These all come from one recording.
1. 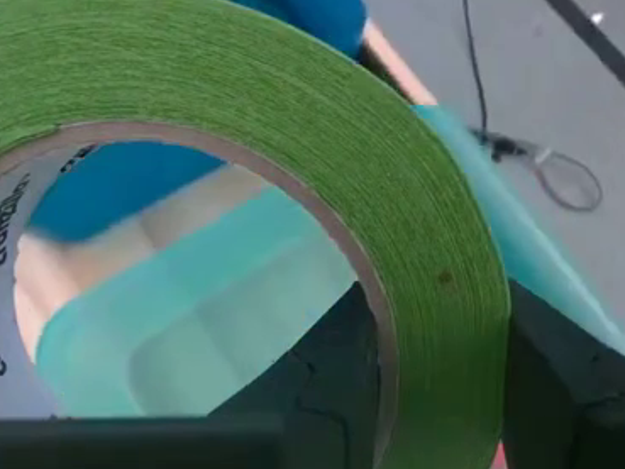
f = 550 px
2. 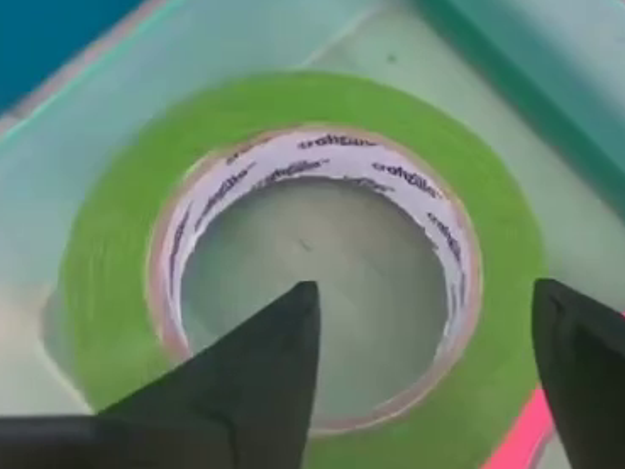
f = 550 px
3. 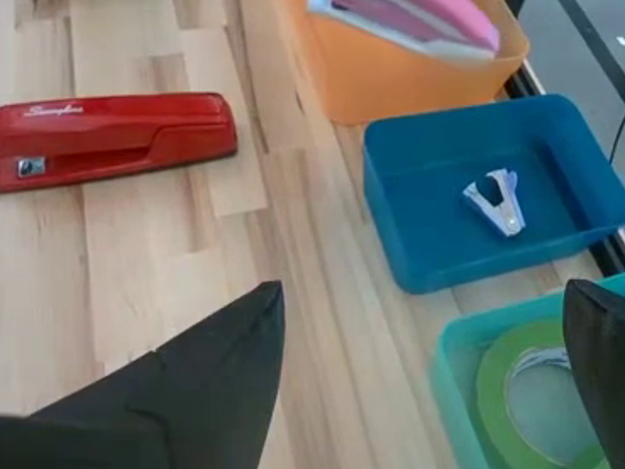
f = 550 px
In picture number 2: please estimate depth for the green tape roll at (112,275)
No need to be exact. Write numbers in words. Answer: Fourteen centimetres
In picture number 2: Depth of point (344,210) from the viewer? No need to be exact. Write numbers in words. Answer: Eighteen centimetres
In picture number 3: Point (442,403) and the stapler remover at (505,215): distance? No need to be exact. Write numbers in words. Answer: Seventeen centimetres
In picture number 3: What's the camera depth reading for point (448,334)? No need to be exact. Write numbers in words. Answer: Thirty-five centimetres
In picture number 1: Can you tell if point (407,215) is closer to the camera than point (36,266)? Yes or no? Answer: Yes
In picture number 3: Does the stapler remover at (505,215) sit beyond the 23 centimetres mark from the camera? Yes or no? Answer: Yes
